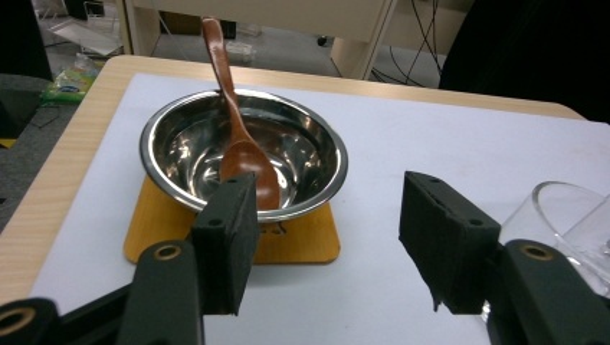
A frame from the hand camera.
> Guess how far the point at (x=327, y=181) is from the lens. Use a full sentence.
The camera is separated from the point at (x=327, y=181) by 8.1 inches.
> Give me the range from the camera to the brown wooden spoon at (x=238, y=137). Use a full sentence.
Looking through the camera, the brown wooden spoon at (x=238, y=137) is about 9.3 inches away.
> distance camera the point at (x=330, y=315)
Use a full sentence.
The point at (x=330, y=315) is at a depth of 7.4 inches.
> So how far away from us is the point at (x=215, y=122) in this picture? Use a full sentence.
The z-distance from the camera to the point at (x=215, y=122) is 9.9 inches.
> Check which of the point at (x=111, y=214) and the point at (x=596, y=308) is farther from the camera. Use a full sentence.
Between the point at (x=111, y=214) and the point at (x=596, y=308), the one lying at greater depth is the point at (x=111, y=214).
> what depth is the point at (x=392, y=82) at
Use a full sentence.
The camera is separated from the point at (x=392, y=82) by 83.5 inches.
